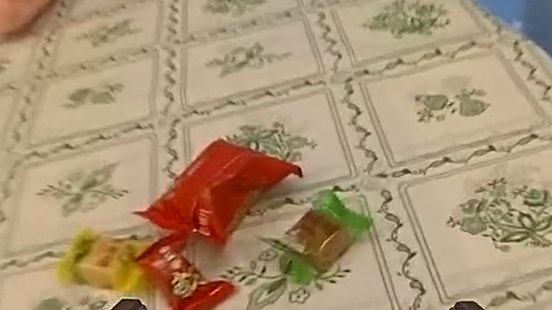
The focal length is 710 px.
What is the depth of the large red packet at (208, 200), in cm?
32.5
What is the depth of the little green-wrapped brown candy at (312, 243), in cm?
30.5
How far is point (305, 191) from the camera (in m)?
0.339
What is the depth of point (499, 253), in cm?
28.4
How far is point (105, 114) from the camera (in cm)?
41.9
